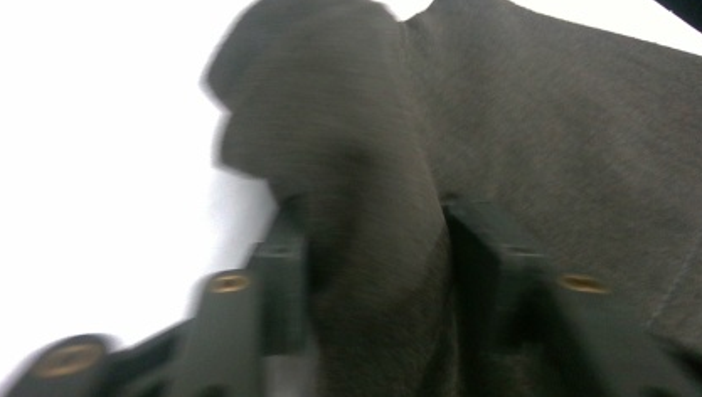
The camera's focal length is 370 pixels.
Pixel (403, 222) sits 8.8 cm from the camera.
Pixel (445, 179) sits 15.2 cm from the camera.
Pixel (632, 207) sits 16.8 cm from the camera.
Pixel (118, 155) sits 12.5 cm from the camera.
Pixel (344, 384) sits 8.8 cm from the camera.
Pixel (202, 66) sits 15.4 cm from the camera.
